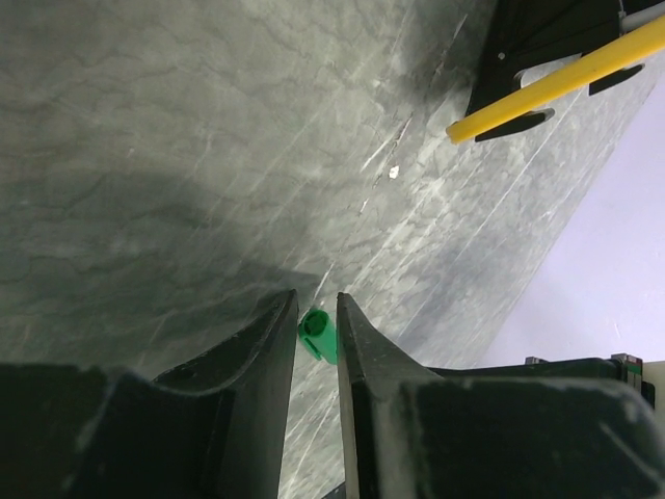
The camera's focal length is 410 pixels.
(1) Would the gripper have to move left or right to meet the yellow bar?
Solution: right
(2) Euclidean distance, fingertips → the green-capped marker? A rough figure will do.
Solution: 24 mm
